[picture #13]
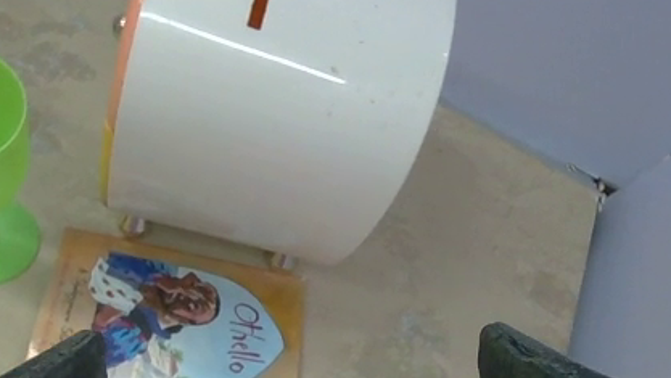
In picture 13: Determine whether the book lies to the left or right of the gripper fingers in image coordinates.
Left.
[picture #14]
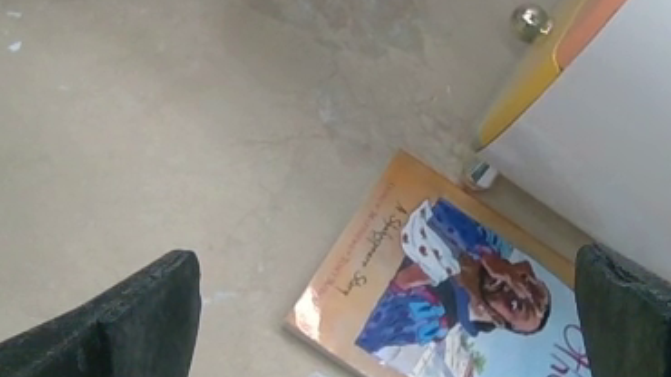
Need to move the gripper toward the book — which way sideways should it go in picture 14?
Right.
